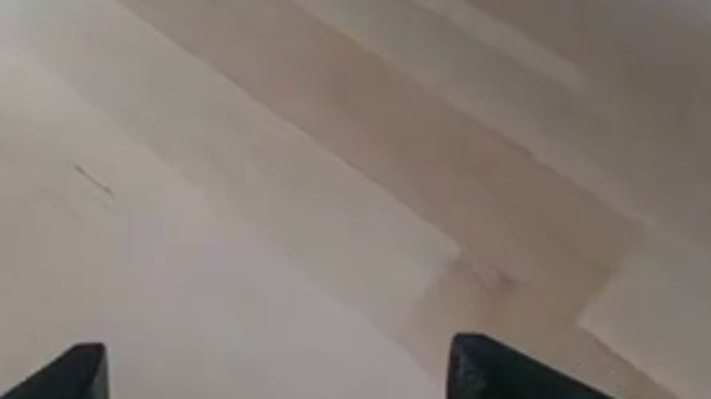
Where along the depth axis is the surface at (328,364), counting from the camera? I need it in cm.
Around 31.6 cm.
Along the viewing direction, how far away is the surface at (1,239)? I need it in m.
Around 0.342 m.
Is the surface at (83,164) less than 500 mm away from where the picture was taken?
Yes.
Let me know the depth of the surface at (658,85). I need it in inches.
Around 14.3 in.
